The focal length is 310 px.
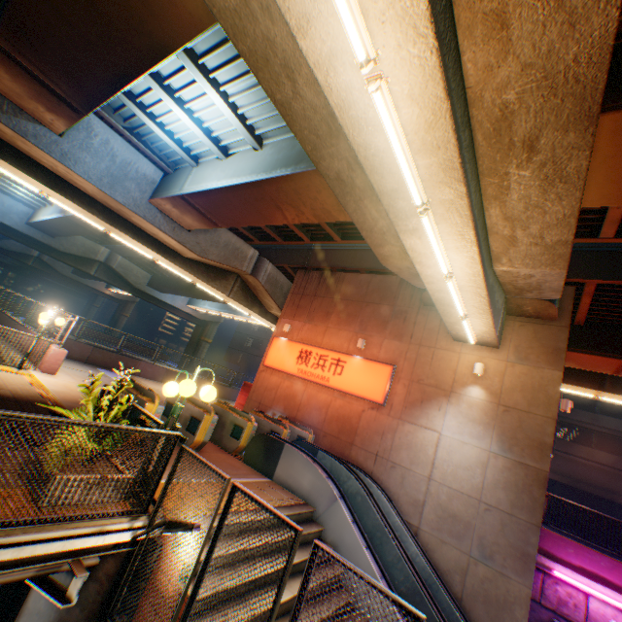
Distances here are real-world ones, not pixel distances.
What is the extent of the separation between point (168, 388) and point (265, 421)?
691cm

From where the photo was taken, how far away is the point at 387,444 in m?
11.6

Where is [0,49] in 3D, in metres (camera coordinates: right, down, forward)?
(-7.69, -6.49, 7.71)

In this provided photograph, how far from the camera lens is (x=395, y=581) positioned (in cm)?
783

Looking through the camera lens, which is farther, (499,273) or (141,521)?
(499,273)

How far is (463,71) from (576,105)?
1.45 metres

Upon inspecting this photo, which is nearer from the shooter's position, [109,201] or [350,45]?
[350,45]

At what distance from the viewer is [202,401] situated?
9.08m

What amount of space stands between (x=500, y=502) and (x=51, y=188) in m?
18.7

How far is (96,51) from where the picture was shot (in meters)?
6.73

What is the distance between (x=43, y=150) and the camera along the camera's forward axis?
33.7ft

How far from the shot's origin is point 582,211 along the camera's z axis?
27.6ft

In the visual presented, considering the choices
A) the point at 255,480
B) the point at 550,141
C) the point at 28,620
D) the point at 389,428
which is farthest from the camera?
the point at 389,428

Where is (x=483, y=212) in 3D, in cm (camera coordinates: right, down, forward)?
(335, -191, 603)

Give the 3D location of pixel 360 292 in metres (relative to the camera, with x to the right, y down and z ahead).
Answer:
(2.37, -0.91, 14.99)

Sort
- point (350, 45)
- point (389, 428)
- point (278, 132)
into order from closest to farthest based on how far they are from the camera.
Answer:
1. point (350, 45)
2. point (278, 132)
3. point (389, 428)

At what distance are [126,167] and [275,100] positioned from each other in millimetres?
9865

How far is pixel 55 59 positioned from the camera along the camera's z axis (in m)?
7.39

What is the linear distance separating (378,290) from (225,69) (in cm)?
993

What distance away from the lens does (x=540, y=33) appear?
334 cm

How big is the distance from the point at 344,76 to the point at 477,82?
5.65 feet

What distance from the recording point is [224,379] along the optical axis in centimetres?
3738

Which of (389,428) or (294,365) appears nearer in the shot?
(389,428)
